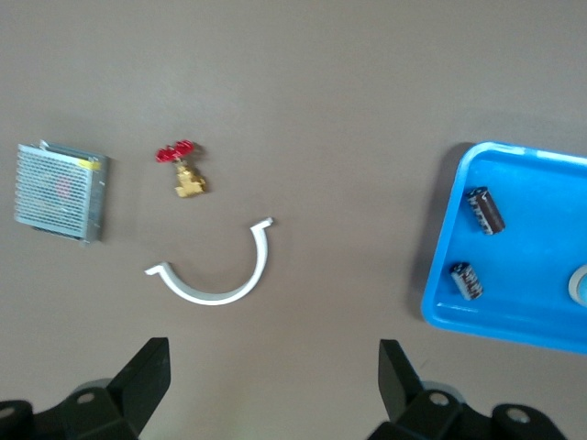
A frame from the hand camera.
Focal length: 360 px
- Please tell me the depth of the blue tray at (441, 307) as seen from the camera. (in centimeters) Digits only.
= 51.8
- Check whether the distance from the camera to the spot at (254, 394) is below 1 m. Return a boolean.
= True
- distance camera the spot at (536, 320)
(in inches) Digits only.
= 20.3
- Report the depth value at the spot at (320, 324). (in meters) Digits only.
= 0.545
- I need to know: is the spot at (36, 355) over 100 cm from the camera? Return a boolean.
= False
